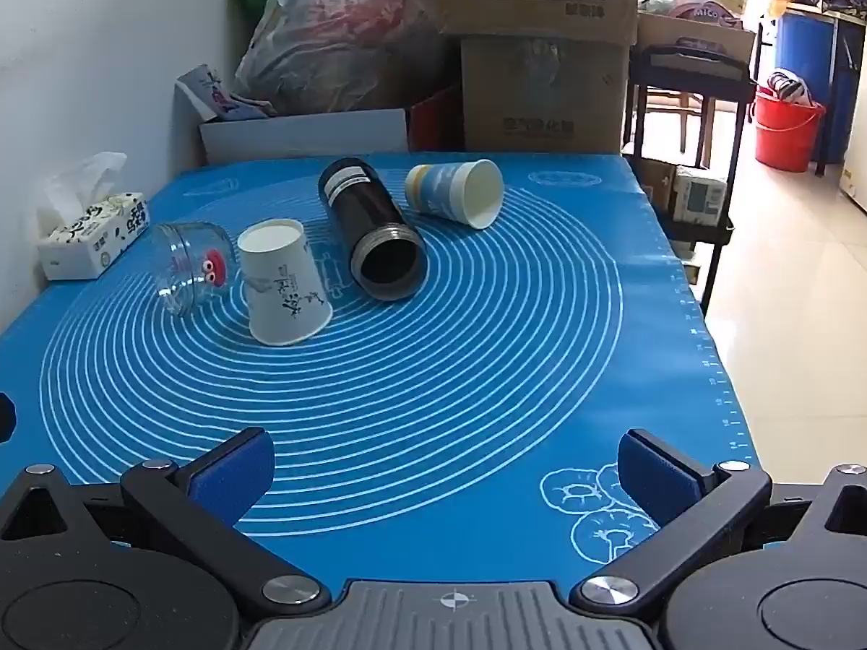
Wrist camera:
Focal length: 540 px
Query: How wide is the white paper cup at (290, 308) where the fingers would close on it?
Result: ~2.3 inches.
Query: Sanity check: how long is the white paper cup at (290, 308) really?
Result: ~3.7 inches.
Query: Depth check: which is nearer the camera, the tissue box at (81, 249) or the white paper cup at (290, 308)?
Result: The white paper cup.
